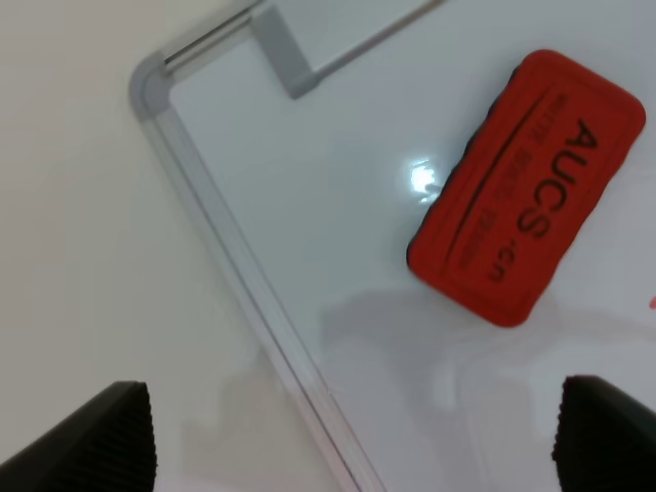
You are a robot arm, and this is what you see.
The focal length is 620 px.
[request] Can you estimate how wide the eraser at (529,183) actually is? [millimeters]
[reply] 52 mm or so.
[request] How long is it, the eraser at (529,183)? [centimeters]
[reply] My estimate is 10.2 cm.
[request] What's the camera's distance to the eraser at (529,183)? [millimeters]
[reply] It's roughly 245 mm from the lens.
